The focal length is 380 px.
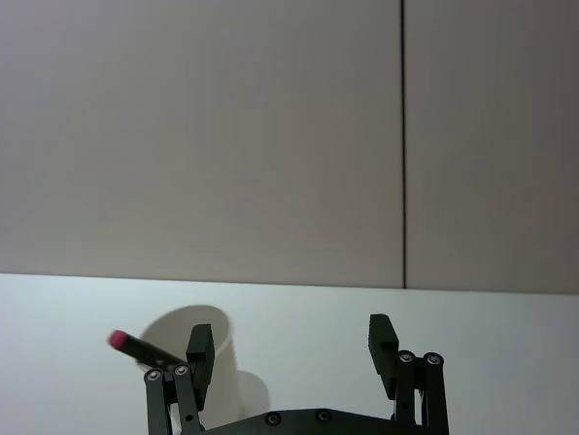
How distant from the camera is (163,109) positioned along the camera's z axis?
1.610 ft

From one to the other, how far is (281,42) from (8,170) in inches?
18.35

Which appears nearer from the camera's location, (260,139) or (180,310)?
(180,310)

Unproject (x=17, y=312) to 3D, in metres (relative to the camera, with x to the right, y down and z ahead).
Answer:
(-0.414, 0.145, 0.566)

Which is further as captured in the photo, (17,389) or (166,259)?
(166,259)

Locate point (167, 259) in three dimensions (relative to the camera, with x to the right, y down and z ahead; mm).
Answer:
(-200, 69, 622)

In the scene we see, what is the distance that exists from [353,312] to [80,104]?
0.459 meters

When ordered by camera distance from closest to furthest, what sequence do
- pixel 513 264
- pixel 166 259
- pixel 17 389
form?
pixel 17 389 → pixel 513 264 → pixel 166 259

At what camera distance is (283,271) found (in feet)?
1.947

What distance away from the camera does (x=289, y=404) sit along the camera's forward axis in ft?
1.311

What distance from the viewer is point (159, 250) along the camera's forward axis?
2.018ft

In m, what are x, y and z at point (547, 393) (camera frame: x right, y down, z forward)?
(0.256, 0.175, 0.381)

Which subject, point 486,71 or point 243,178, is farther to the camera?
point 243,178

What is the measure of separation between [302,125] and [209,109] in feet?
0.393

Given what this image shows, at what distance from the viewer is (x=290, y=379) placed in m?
0.426

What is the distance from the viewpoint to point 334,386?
41.1cm

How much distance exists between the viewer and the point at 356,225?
0.533 meters

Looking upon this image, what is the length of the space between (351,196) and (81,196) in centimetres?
41.1

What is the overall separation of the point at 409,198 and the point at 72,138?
0.473 metres

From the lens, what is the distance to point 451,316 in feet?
1.578

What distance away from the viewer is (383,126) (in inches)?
18.00

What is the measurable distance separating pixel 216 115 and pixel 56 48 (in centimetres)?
21.5

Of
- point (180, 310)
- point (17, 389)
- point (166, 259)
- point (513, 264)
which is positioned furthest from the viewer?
point (166, 259)
